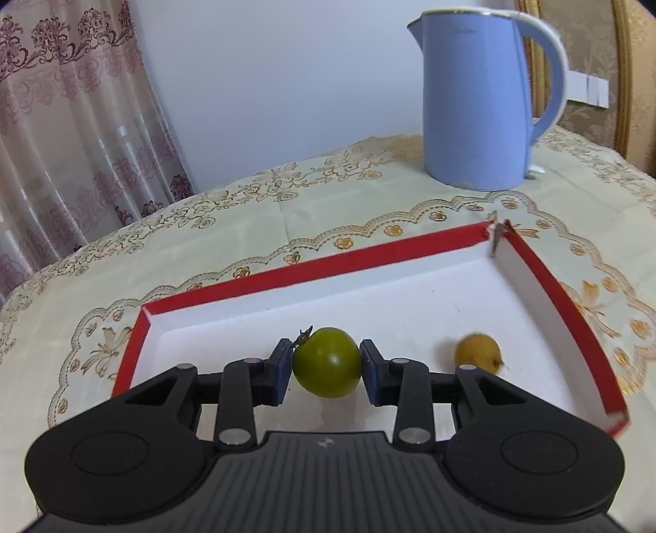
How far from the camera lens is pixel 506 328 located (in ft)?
0.61

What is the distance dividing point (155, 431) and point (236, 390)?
0.03 meters

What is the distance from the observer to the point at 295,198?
38.9 centimetres

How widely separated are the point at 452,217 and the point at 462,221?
1.3 cm

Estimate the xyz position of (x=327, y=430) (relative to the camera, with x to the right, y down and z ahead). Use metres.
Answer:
(0.001, 0.092, 0.161)

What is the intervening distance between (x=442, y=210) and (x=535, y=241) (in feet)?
0.35

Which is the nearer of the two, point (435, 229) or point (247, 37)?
point (435, 229)

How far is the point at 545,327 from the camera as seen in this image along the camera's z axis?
0.17m

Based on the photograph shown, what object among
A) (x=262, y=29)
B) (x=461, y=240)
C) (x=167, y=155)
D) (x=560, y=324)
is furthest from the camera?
(x=167, y=155)

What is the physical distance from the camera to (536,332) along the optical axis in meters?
0.17

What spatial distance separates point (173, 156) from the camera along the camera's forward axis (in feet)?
3.44

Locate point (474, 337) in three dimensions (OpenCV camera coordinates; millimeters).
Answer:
(87, 38, 161)

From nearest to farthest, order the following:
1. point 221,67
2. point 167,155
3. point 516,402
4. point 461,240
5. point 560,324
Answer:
point 516,402 < point 560,324 < point 461,240 < point 221,67 < point 167,155

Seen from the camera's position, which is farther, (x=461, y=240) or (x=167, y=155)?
(x=167, y=155)

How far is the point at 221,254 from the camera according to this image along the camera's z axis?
1.065ft

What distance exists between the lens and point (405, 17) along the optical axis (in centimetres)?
69.1

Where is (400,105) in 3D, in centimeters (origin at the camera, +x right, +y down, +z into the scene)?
(25.3, -56.4, 90.5)

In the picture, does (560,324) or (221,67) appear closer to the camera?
(560,324)

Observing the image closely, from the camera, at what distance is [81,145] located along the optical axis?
0.66 m

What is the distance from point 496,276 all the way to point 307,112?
93.4 cm

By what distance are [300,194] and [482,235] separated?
244 millimetres

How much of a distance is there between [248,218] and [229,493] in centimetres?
35.6

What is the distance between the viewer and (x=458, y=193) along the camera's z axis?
13.21 inches
